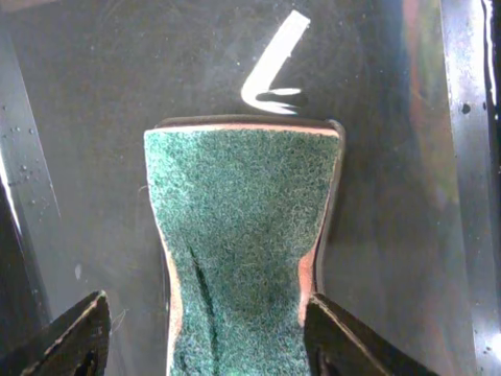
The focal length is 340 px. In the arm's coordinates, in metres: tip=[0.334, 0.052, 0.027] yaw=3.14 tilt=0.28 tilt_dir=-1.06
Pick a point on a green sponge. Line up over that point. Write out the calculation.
Green sponge: pixel (240, 230)
Spot straight below the gripper: (208, 297)
Error right in the picture ≈ 0.009 m
Error up in the picture ≈ 0.022 m
Picture right, in the arm's axes = (cos(yaw), sin(yaw)) = (cos(3.14), sin(3.14)) = (-1.000, 0.002)
Picture up, in the arm's axes = (-sin(yaw), cos(yaw)) = (-0.002, -1.000)
Move = error right × picture right + error up × picture up = 0.009 × (-1.000, 0.002) + 0.022 × (-0.002, -1.000) = (-0.009, -0.022) m
Goal = tip + move = (0.334, 0.052) + (-0.009, -0.022) = (0.325, 0.030) m
Length of the move = √((-0.009)² + (-0.022)²) = 0.024 m
Lined up before the move (within 0.02 m)? 0.024 ≥ 0.02, so no
